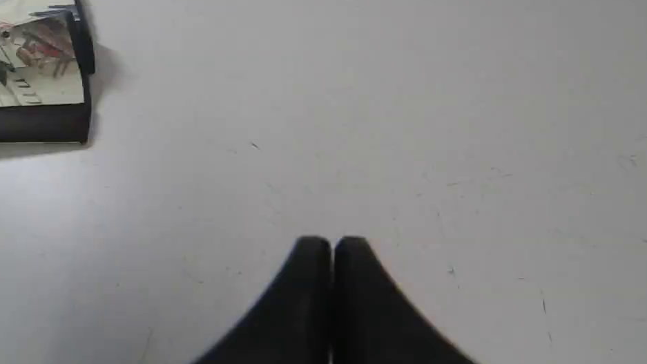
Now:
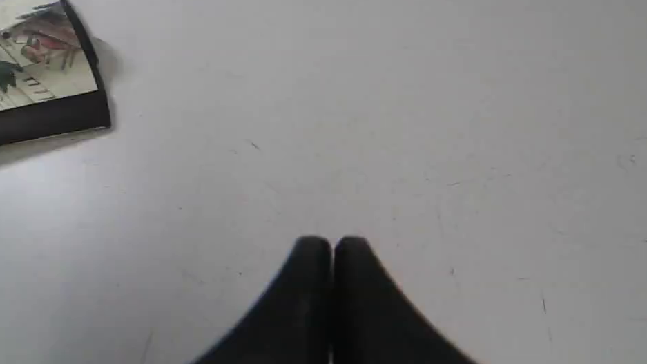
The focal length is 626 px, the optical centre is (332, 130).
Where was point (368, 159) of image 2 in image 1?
[367, 159]
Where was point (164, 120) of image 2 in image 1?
[162, 119]
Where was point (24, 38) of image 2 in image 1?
[22, 40]
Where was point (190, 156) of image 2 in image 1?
[189, 156]
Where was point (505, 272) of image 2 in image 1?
[504, 272]
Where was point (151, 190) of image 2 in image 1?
[149, 190]
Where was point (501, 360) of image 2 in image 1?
[501, 361]
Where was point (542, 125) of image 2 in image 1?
[541, 125]
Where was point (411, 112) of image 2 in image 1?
[410, 112]
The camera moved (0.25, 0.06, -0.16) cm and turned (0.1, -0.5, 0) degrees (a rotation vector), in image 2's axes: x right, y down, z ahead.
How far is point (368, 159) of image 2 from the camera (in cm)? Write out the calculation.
Same point in image 1: (367, 159)
Lens distortion: small
Without the rotation = (367, 159) rotated by (-0.1, 0.5, 0) degrees = (372, 160)
Disparity in x = 372 - 368 = 4 px, too small to triangulate
Depth by eye ~ 39.1 cm
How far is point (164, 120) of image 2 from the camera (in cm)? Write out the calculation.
Same point in image 1: (162, 119)
Lens distortion: small
Without the rotation = (162, 119) rotated by (-0.1, 0.5, 0) degrees = (168, 120)
Disparity in x = 168 - 164 = 4 px, too small to triangulate
Depth by eye ~ 41.1 cm
